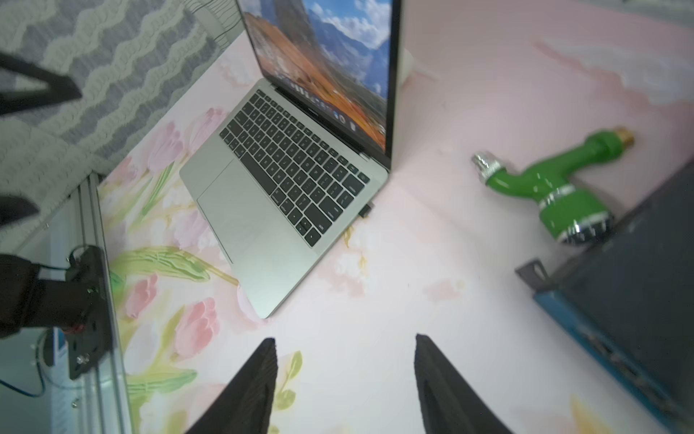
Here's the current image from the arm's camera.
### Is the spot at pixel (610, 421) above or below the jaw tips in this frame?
Below.

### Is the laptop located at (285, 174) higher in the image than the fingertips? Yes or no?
Yes.

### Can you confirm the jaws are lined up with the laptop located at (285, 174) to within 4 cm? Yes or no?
No.

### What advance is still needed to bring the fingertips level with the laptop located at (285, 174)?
Approx. 25.7 cm.

